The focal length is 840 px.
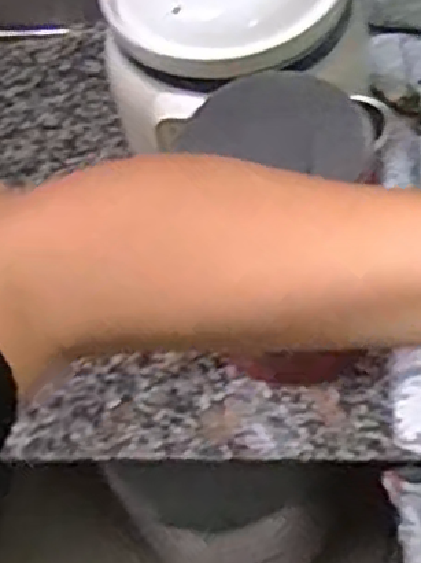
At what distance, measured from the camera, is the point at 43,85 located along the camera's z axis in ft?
2.998

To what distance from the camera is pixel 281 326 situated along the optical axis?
28.9 centimetres

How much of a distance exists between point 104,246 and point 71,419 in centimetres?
45.0

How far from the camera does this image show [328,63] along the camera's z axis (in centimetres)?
69.1

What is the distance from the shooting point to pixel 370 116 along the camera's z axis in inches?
22.23

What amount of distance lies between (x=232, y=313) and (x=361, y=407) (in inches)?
16.79

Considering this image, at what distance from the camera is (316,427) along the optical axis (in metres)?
0.684

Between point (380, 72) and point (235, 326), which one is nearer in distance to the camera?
point (235, 326)

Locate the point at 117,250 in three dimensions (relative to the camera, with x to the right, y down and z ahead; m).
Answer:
(-0.031, -0.011, 0.292)

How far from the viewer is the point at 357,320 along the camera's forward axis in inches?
11.25

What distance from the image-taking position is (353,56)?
2.428ft

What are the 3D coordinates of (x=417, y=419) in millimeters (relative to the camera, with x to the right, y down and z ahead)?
(166, 109, 680)

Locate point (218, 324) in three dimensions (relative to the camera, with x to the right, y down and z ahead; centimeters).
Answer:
(0.3, 1.4, 29.3)

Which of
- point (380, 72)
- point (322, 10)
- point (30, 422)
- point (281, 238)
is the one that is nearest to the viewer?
point (281, 238)

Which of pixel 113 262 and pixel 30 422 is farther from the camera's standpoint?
pixel 30 422

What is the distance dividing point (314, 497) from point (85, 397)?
657 millimetres

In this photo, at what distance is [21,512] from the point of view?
132.0cm

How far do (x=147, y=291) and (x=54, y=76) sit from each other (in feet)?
2.239

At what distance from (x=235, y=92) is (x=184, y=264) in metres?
0.316

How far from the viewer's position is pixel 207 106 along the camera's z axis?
584mm

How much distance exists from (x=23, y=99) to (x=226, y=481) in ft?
1.592

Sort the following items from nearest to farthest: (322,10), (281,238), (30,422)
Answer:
1. (281,238)
2. (322,10)
3. (30,422)

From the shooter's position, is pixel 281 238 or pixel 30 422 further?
pixel 30 422
